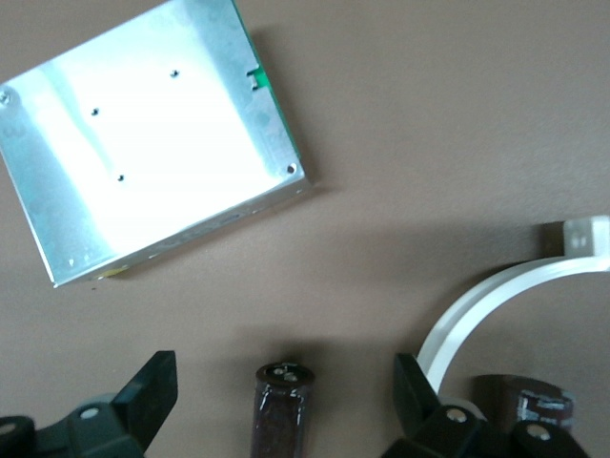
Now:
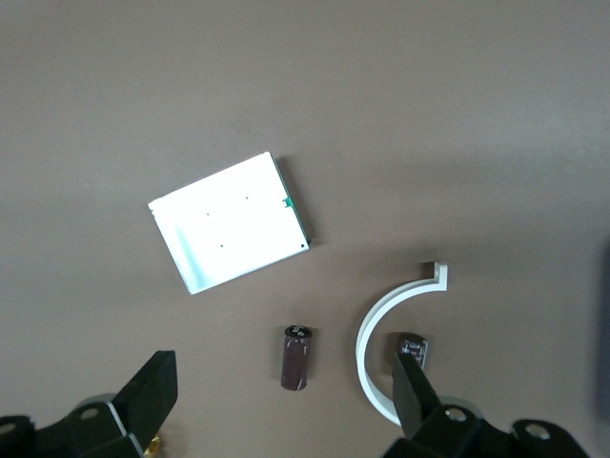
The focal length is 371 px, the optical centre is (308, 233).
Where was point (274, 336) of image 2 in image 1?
[237, 384]
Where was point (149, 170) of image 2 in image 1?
[19, 66]
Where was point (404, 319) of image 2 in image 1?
[506, 346]
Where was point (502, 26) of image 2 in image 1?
out of view
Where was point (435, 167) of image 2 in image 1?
[553, 32]
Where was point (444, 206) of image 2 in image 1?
[578, 108]
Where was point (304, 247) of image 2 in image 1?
[295, 173]
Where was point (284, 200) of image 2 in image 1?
[252, 74]
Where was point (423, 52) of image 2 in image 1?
out of view
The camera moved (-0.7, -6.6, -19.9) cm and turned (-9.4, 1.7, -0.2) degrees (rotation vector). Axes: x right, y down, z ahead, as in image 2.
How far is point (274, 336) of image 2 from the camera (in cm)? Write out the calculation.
In image 1: (237, 384)
Lens distortion: small
With the camera's turn undone = (237, 384) rotated by (9.4, -1.7, 0.2) degrees = (229, 317)
Shift in x = 229 − 274 = -45 px
Pixels from centre = 229 − 308 = -79 px
Depth = (focal length × move right − pixels from centre × move ahead) ÷ shift = (371 × (-0.7) − (-79) × (-19.9)) ÷ (-45) = (-259.7 − 1572.1) ÷ (-45) = -1831.8 ÷ (-45) = 40.7 cm
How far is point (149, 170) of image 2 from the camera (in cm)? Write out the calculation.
In image 1: (19, 66)
Lens distortion: small
With the camera's turn undone = (19, 66) rotated by (9.4, -1.7, 0.2) degrees = (-28, -21)
Shift in y = -21 − 170 = -191 px
Pixels from centre = -21 − 233 = -254 px
Depth = (focal length × move down − pixels from centre × move ahead) ÷ shift = (371 × (-6.6) − (-254) × (-19.9)) ÷ (-191) = (-2448.6 − 5054.6) ÷ (-191) = -7503.2 ÷ (-191) = 39.3 cm
